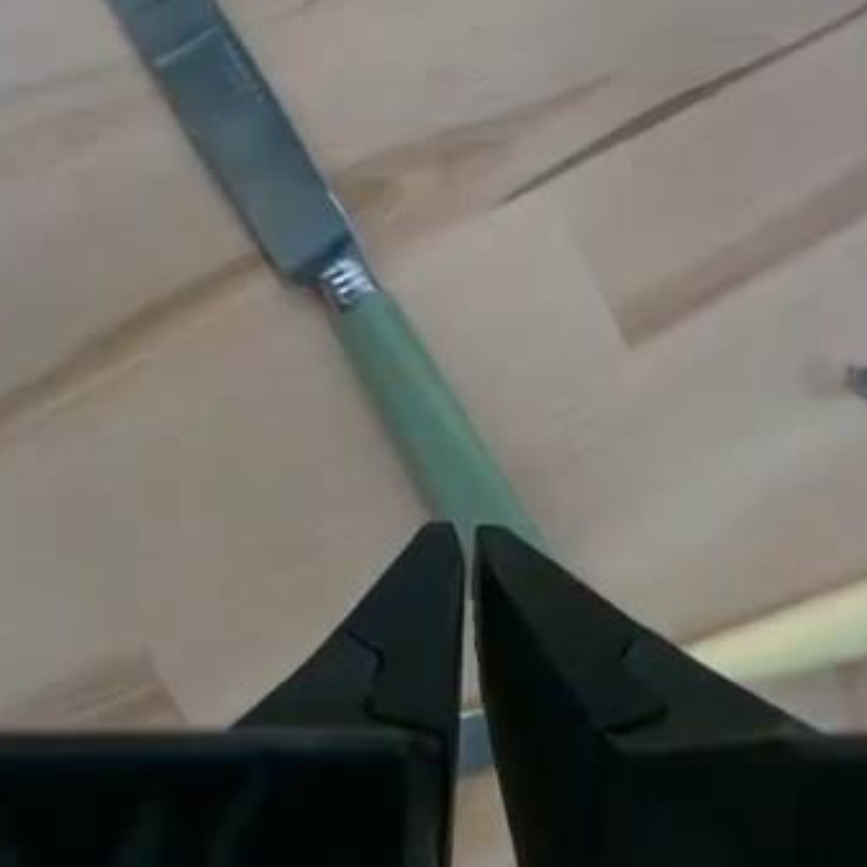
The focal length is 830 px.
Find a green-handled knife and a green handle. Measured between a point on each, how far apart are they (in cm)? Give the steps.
Green-handled knife: pixel (170, 16), depth ≈ 17.1 cm
Green handle: pixel (462, 480), depth ≈ 18.8 cm
Difference across the image ≈ 11.5 cm
Depth difference = 18.8 - 17.1 = 1.7 cm
Total distance = sqrt(difference across the image^2 + depth difference^2) = sqrt(11.5^2 + 1.7^2) = 11.6 cm
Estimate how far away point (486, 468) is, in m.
0.19
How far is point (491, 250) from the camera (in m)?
0.19
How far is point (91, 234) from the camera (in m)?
0.17
